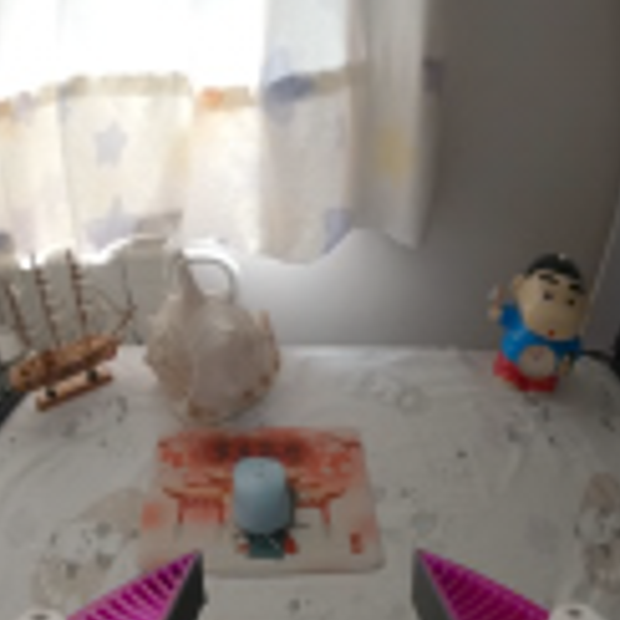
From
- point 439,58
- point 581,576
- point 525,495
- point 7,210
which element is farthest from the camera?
point 7,210

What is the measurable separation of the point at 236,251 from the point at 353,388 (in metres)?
0.393

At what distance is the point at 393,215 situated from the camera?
2.627 ft

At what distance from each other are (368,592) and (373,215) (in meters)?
0.656

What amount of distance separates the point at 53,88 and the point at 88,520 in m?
0.699

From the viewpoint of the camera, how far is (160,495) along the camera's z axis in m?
0.456

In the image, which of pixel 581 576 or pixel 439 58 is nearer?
pixel 581 576

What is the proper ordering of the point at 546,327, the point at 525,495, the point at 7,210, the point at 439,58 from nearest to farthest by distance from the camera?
the point at 525,495, the point at 546,327, the point at 439,58, the point at 7,210

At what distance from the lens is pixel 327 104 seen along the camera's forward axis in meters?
0.641

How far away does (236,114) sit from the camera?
0.669 m

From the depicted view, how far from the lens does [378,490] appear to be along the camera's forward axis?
48.5 centimetres

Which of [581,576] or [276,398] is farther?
[276,398]

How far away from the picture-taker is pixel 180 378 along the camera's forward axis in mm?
567

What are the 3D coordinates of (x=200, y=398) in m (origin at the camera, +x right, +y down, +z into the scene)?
(-0.142, 0.112, 0.555)

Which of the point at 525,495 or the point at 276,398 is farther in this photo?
the point at 276,398

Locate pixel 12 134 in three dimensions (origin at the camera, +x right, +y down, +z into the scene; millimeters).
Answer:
(-540, -356, 635)

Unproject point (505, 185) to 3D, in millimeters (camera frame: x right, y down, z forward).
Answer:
(389, -266, 817)

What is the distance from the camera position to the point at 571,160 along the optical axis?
77.1 centimetres

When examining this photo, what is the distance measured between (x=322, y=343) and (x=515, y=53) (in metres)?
0.767

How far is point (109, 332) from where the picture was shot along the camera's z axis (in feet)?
2.000

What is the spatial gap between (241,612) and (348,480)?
0.205m

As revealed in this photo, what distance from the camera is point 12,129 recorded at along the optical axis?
24.83 inches

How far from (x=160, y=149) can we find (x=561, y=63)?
0.798 m
